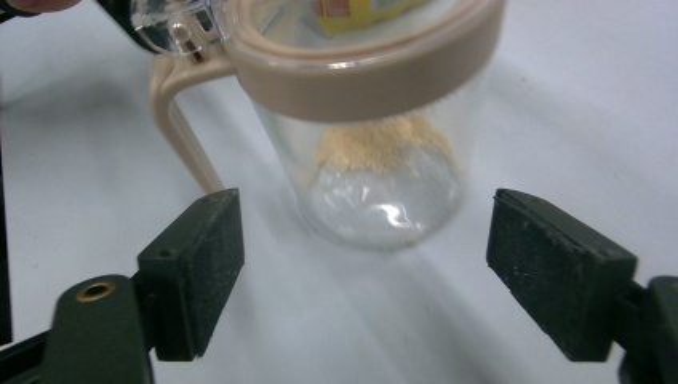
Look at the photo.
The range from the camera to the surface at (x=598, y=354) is 68 millimetres.
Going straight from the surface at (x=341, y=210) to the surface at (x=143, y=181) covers 122 millimetres.
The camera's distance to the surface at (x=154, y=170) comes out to 205 millimetres.
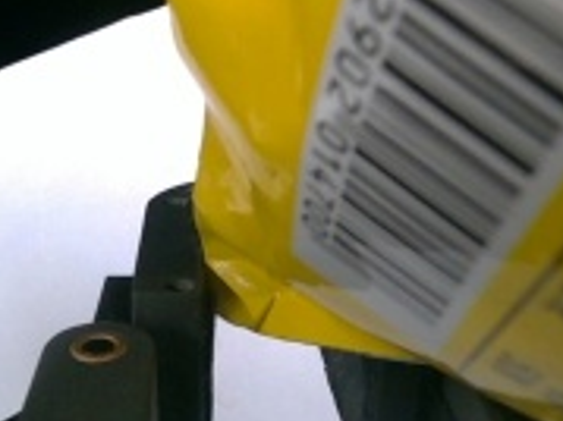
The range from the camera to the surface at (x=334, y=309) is 75 millimetres.
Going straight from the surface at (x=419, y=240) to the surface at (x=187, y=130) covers 274 millimetres.
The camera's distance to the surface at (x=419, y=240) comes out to 60 millimetres.
